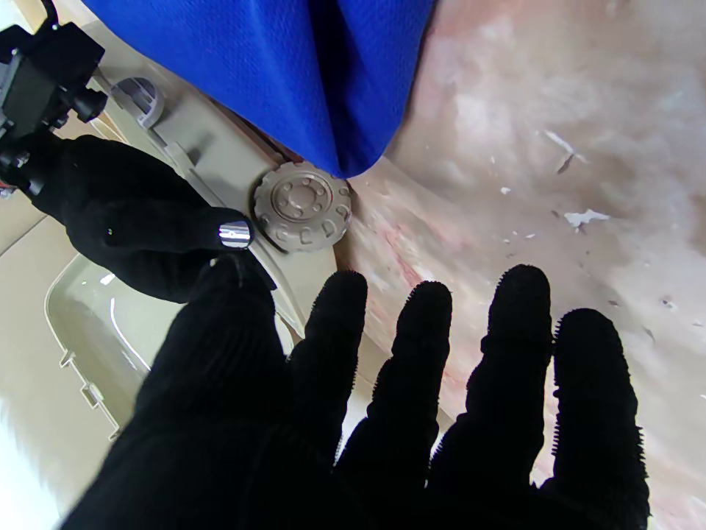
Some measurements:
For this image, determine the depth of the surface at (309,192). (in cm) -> Approximately 23.7 centimeters.
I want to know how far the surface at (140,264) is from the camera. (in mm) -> Somewhere near 219 millimeters.
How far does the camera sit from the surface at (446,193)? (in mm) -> Somewhere near 174 millimeters.
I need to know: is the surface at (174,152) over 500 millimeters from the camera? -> no
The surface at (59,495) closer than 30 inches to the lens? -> yes
